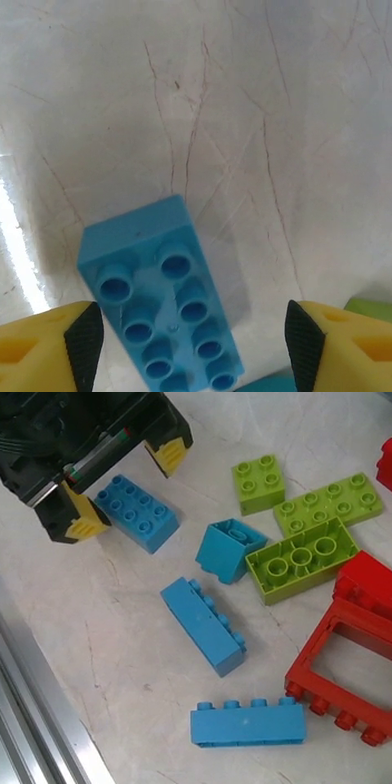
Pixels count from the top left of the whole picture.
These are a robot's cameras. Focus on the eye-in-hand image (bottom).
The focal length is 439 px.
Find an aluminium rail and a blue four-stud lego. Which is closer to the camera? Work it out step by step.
Aluminium rail: pixel (42, 746), depth ≈ 32.0 cm
Blue four-stud lego: pixel (247, 723), depth ≈ 24.8 cm
Depths: 24.8 < 32.0
Closer: blue four-stud lego
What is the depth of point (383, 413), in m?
0.315
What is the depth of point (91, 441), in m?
0.237
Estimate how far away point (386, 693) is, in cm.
25.9
